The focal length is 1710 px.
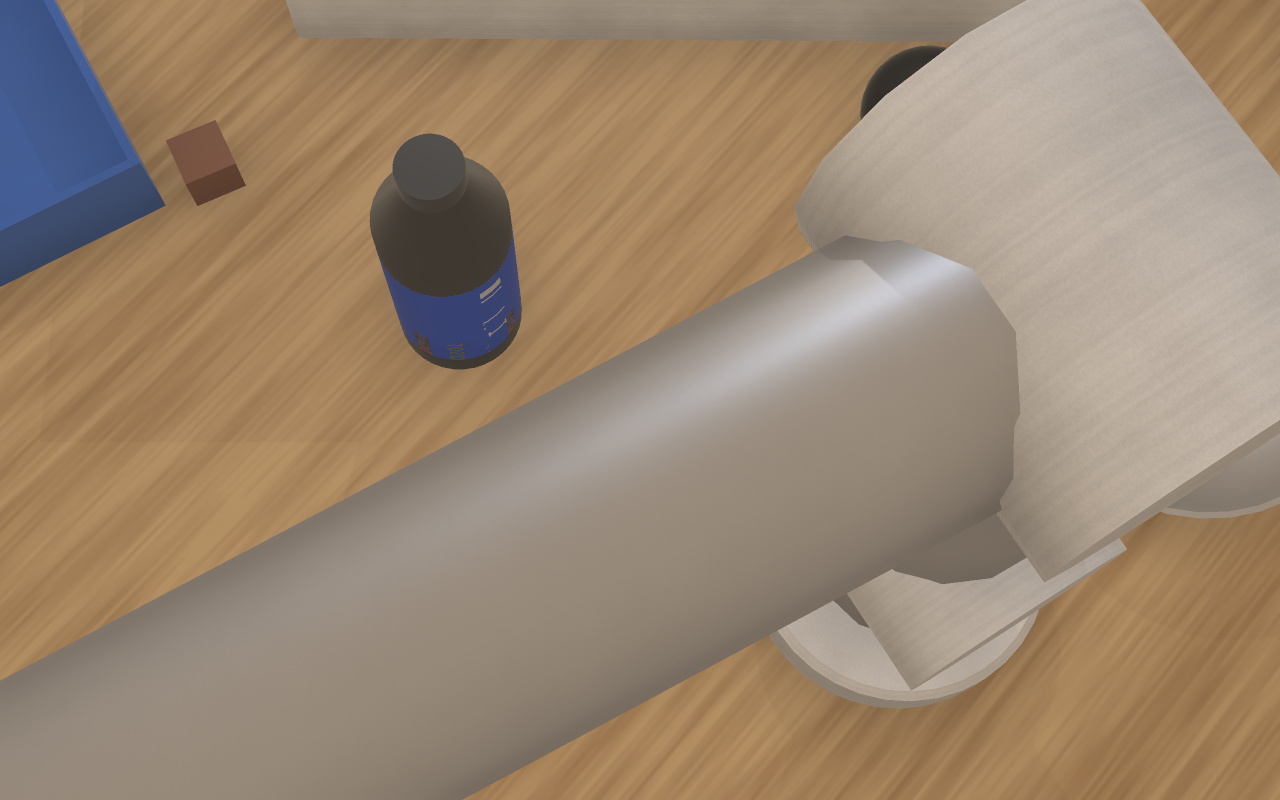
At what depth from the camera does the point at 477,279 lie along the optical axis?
753 millimetres

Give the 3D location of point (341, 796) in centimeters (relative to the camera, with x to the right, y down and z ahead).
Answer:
(-7.0, 9.3, 40.0)

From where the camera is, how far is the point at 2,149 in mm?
885

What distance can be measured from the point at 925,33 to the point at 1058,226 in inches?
21.35

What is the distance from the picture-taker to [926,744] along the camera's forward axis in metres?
0.809

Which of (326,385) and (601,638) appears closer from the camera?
(601,638)

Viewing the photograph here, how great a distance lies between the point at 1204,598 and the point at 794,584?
48.8 centimetres

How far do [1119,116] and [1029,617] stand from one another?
0.433m

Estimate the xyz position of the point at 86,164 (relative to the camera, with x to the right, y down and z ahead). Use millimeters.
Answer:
(-287, -122, 884)

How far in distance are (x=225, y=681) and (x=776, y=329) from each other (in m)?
0.154

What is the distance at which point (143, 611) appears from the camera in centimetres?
42.1

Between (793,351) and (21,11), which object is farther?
(21,11)

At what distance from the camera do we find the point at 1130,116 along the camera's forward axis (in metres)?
0.400

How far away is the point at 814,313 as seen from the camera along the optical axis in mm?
410

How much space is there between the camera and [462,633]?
395 millimetres

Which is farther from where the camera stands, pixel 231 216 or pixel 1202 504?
pixel 231 216

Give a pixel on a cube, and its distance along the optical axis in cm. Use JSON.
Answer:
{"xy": [205, 163], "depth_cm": 85.9}

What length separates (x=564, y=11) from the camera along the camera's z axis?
88.7 cm
